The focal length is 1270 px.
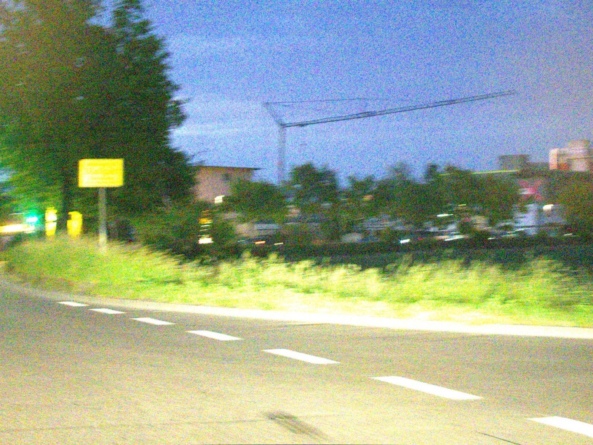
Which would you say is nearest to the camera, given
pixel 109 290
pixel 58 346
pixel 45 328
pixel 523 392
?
pixel 523 392

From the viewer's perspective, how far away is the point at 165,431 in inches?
355

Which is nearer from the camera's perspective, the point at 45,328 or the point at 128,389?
the point at 128,389

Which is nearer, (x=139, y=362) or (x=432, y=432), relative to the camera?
(x=432, y=432)

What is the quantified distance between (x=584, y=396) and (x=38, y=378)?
5.16 meters

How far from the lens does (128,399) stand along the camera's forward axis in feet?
35.2

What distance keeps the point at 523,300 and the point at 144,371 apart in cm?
745

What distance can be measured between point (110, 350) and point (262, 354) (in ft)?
6.40

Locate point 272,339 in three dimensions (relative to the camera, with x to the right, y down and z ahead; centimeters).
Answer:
(-30, 144, 1579)

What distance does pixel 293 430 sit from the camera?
8.89m

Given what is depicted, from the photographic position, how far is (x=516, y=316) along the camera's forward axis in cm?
1603

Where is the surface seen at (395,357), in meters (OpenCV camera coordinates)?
(1.05, 1.43, 13.51)

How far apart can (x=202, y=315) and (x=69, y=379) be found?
8.52 m

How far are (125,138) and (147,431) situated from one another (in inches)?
1452

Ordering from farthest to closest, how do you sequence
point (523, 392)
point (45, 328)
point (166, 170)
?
point (166, 170), point (45, 328), point (523, 392)

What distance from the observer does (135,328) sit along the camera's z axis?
18.0 m

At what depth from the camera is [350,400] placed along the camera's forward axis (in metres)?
10.4

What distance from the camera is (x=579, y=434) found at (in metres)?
8.44

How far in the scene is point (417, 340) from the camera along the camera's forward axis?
1538cm

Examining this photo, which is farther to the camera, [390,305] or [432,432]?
[390,305]

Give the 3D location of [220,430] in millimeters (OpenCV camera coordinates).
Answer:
(-539, 1466, 9006)

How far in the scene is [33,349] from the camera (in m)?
15.1

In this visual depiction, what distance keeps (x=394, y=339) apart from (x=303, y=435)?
704 centimetres
